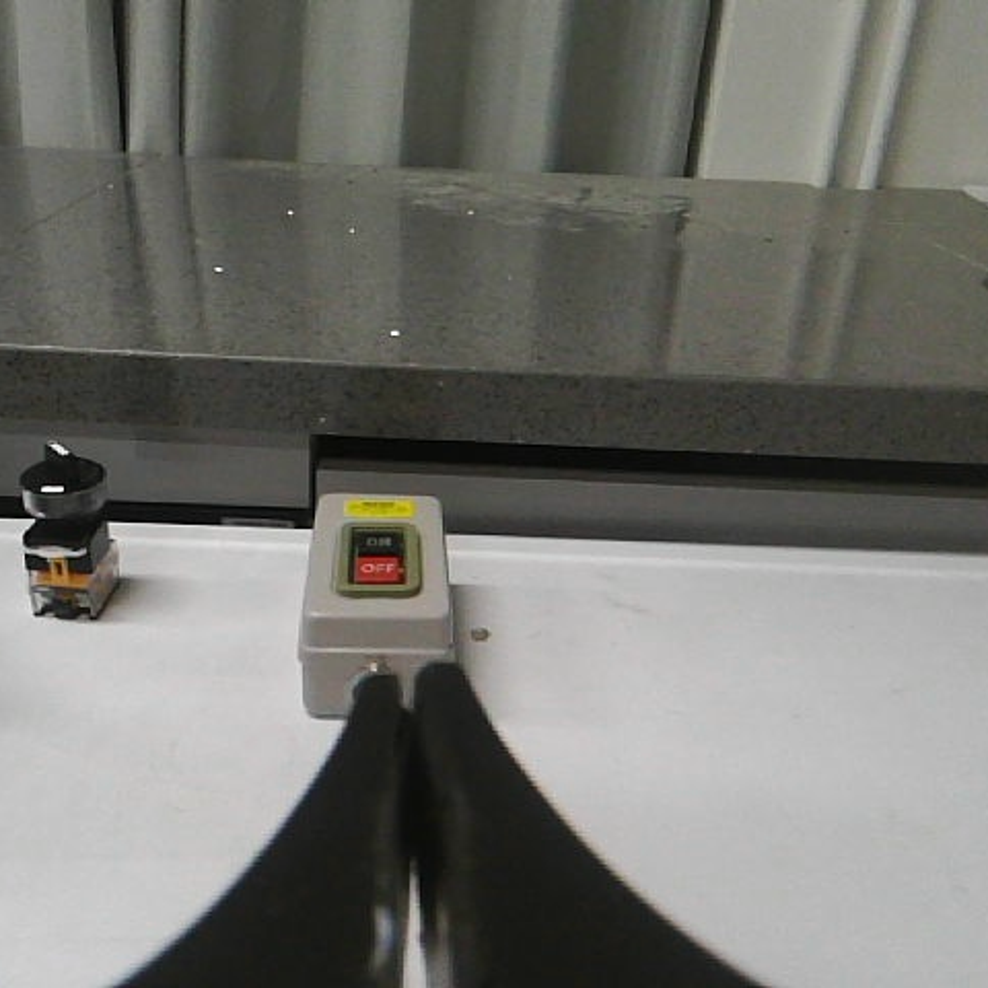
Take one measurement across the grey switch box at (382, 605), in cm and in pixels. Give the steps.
Real span: about 5.5 cm
Edge pixels: (305, 605), (449, 605)
Span in the image = 449 - 305 = 144 px
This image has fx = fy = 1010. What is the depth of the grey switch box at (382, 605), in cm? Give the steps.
Depth = focal length * real span / span in the image = 1010 * 5.5 / 144 = 38.6 cm
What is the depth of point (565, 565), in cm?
51.7
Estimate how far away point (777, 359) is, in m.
0.524
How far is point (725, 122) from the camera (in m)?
1.061
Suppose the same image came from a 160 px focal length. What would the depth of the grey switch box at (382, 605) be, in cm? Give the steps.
Depth = focal length * real span / span in the image = 160 * 5.5 / 144 = 6.1 cm
